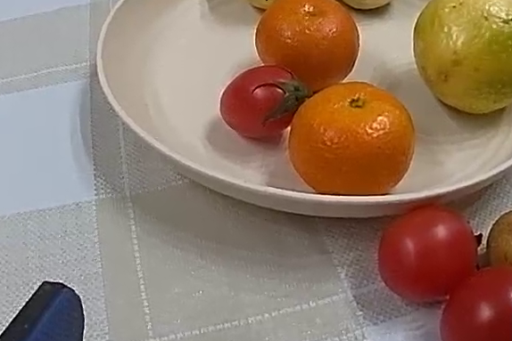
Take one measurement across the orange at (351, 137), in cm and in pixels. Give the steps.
Actual size ≈ 3.6 cm
Edge pixels: (348, 194), (355, 82)
Size in the image = √((355 - 348)² + (194 - 82)²) = 112 px
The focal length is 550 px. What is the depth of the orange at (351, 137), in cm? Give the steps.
Depth = focal length × actual size / size in the image = 550 × 3.6 / 112 = 17.7 cm
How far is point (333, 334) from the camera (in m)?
0.174
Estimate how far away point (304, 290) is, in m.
0.187
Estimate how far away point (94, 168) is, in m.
0.227
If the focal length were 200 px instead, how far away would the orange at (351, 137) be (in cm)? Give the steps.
Depth = focal length × actual size / size in the image = 200 × 3.6 / 112 = 6.4 cm
